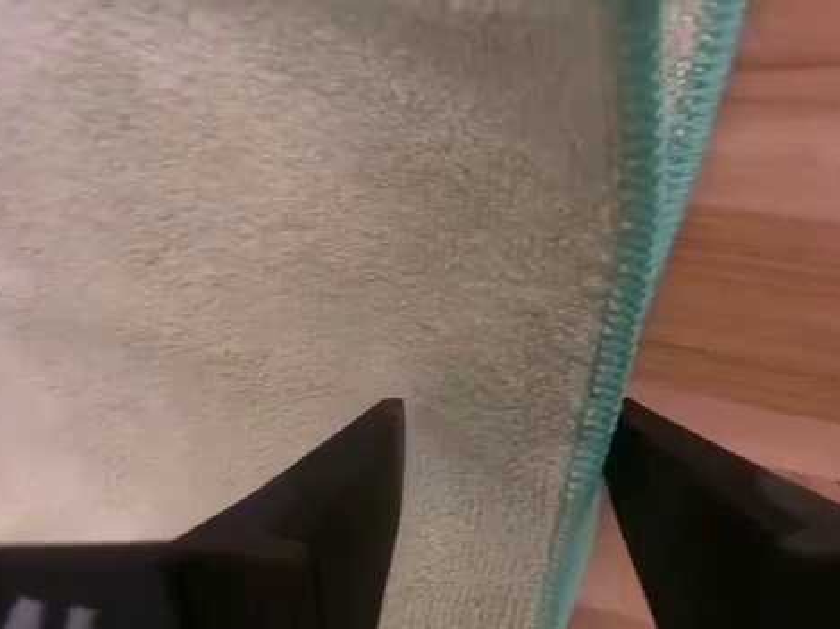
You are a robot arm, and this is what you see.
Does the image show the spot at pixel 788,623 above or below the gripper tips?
Below
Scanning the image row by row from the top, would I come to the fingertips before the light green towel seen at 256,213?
No
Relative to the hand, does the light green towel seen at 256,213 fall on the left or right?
Left
